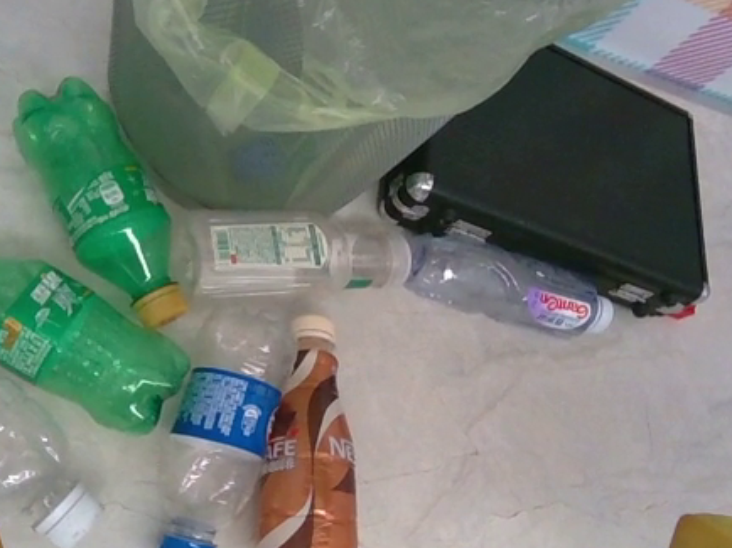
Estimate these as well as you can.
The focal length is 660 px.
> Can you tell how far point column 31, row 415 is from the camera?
33.0 cm
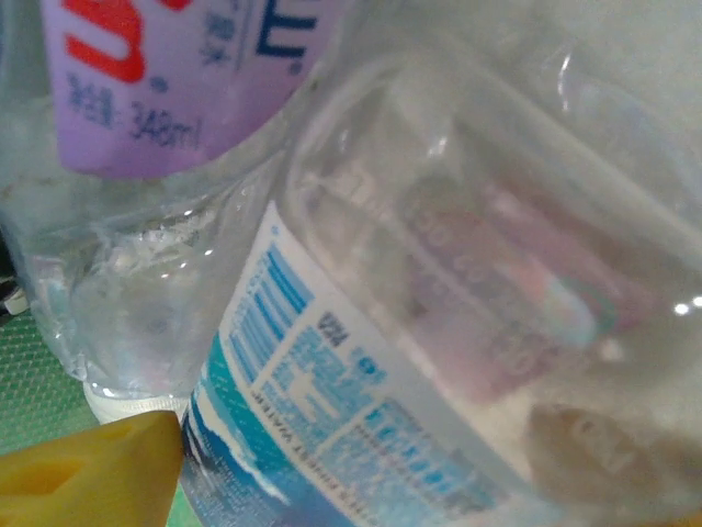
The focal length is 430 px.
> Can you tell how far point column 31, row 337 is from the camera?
15.8 cm
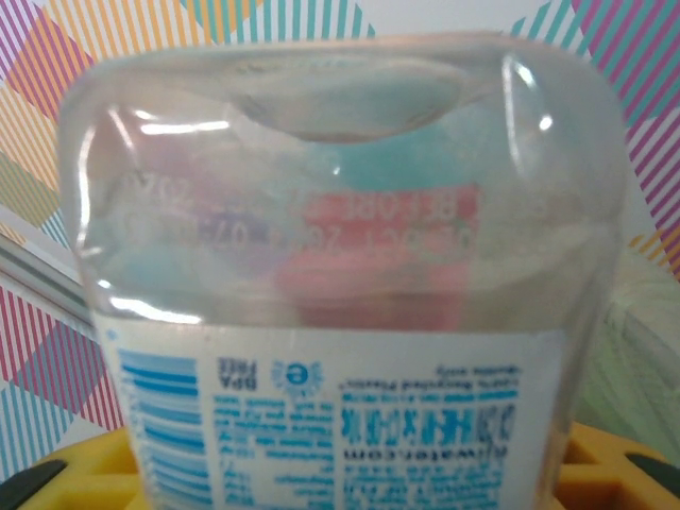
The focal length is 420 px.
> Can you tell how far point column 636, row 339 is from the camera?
13.1 cm
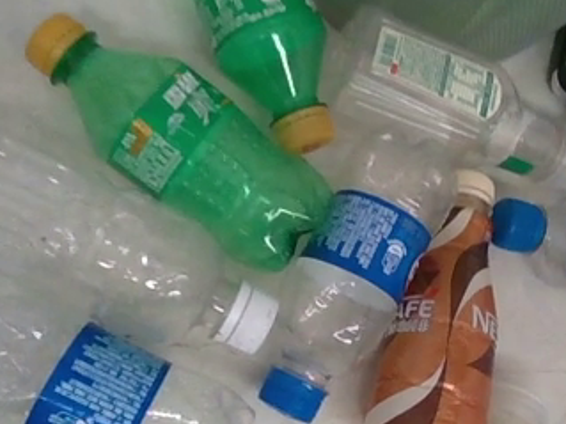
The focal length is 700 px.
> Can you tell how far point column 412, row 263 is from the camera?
34.9 cm
